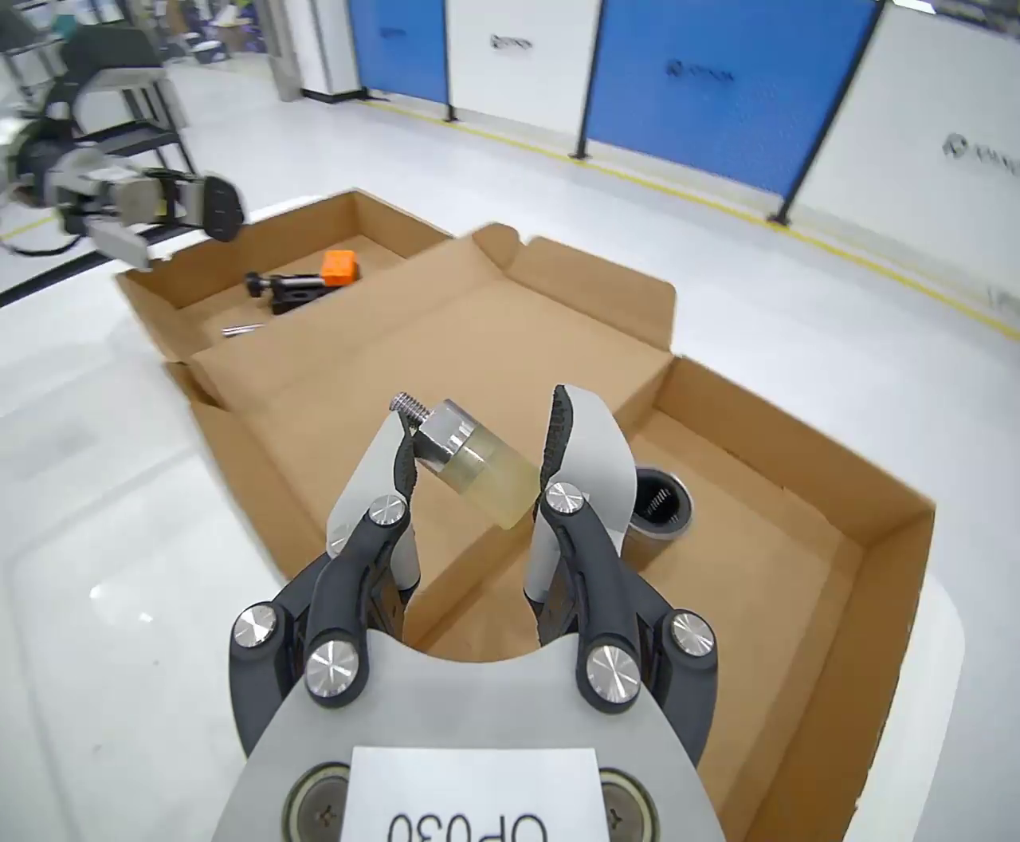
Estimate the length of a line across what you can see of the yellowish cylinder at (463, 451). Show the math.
Real size ≈ 2.2 cm
Edge pixels: (441, 479), (484, 425)
Size in pixels = √((484 − 441)² + (479 − 425)²) = 69 px
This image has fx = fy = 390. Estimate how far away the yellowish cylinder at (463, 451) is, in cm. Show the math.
Depth = focal length × real size / size in pixels = 390 × 2.2 / 69 = 12.4 cm
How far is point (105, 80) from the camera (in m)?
0.249
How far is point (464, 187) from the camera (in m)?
2.432
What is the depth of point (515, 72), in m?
2.818
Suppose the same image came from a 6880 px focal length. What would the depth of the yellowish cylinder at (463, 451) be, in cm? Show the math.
Depth = focal length × real size / size in pixels = 6880 × 2.2 / 69 = 219.4 cm
